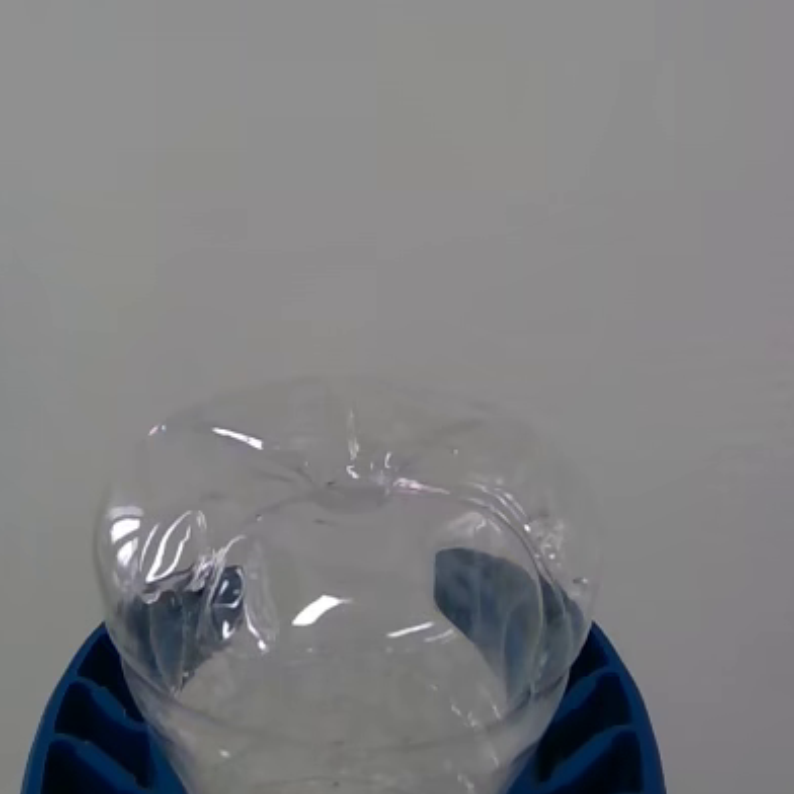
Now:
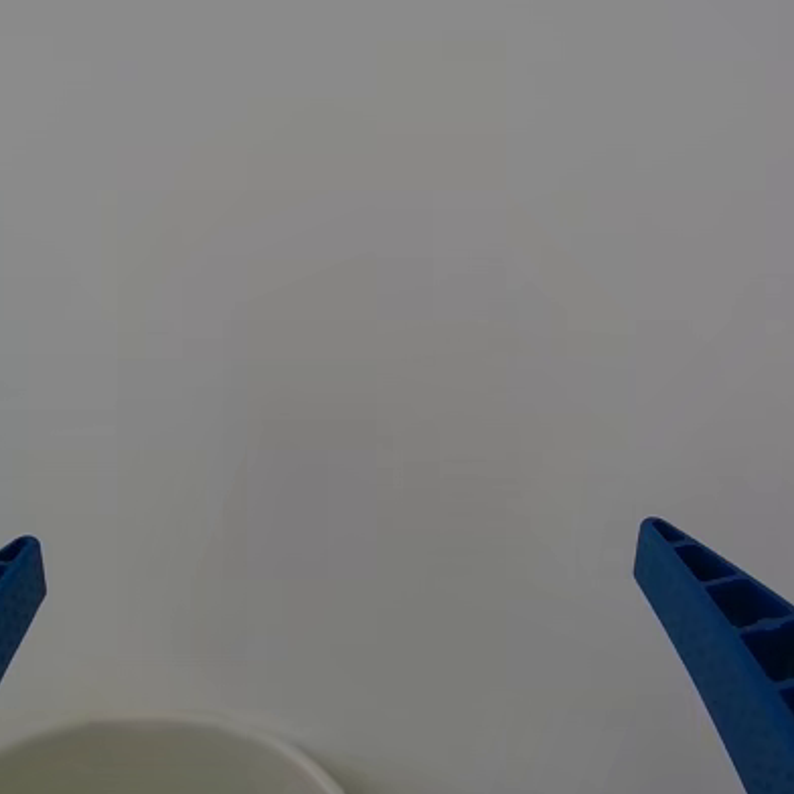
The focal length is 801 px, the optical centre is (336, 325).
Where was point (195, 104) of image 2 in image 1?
[493, 141]
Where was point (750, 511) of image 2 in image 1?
out of view
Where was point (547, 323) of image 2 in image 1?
out of view
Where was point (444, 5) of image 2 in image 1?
out of view
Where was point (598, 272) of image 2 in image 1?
out of view
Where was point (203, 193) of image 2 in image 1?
[496, 264]
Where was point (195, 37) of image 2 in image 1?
[501, 48]
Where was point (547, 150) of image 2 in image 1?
out of view
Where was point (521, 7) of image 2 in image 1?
out of view
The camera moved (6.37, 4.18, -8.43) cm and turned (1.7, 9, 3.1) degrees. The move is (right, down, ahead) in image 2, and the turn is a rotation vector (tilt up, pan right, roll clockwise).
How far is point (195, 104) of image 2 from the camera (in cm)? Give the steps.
Match in image 1: (493, 141)
Lens distortion: small
With the camera's turn undone = (493, 141) rotated by (-1.7, -9, -3.1) degrees = (355, 164)
Disparity in x = 355 - 195 = 160 px
Pixels from centre = 355 - 336 = 19 px
Depth = (focal length * move right - pixels from centre * move ahead) / disparity = (801 * 6.37 - 19 * (-8.43)) / 160 = (5102.37 - (-160.17)) / 160 = 5262.54 / 160 = 32.9 cm
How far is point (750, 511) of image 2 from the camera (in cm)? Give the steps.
Match in image 1: out of view, so can't triangulate
Depth by eye ≈ 24.9 cm
